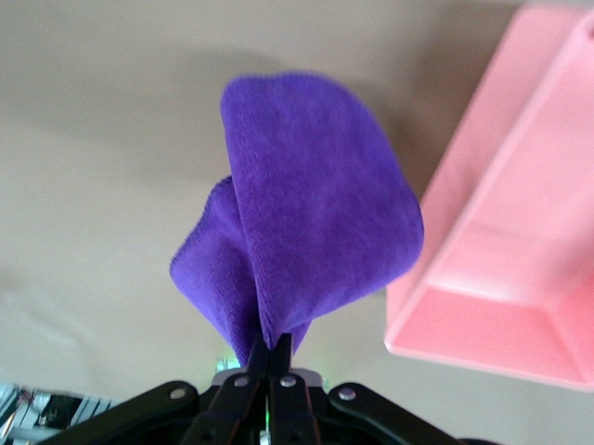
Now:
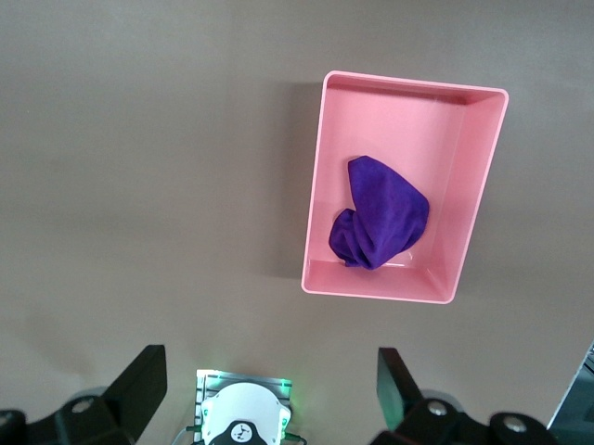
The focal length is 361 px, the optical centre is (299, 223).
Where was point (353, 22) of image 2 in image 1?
out of view
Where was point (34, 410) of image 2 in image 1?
[31, 364]
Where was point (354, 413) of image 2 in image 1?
hidden
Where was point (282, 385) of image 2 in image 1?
hidden
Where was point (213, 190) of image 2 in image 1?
hidden
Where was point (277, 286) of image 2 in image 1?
hidden
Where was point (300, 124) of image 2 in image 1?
[440, 84]
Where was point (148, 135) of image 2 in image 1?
[156, 68]
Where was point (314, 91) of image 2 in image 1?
[490, 21]
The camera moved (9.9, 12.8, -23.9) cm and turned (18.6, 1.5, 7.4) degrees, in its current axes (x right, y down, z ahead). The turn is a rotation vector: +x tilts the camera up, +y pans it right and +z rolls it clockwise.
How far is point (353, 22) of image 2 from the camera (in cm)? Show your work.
Same point in image 1: out of view, so can't triangulate
Depth: about 51.4 cm
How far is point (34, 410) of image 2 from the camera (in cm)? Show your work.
Same point in image 1: (31, 364)
Lens distortion: small
With the camera's turn undone = (31, 364) rotated by (-18.6, -1.5, -7.4) degrees = (-16, 579)
Disparity in y = 579 - 410 = 169 px
Pixels from centre = 579 - 223 = 356 px
Depth = (focal length * move down - pixels from centre * move ahead) / disparity = (361 * 12.8 - 356 * (-23.9)) / 169 = (4620.8 - (-8508.4)) / 169 = 13129.2 / 169 = 77.7 cm
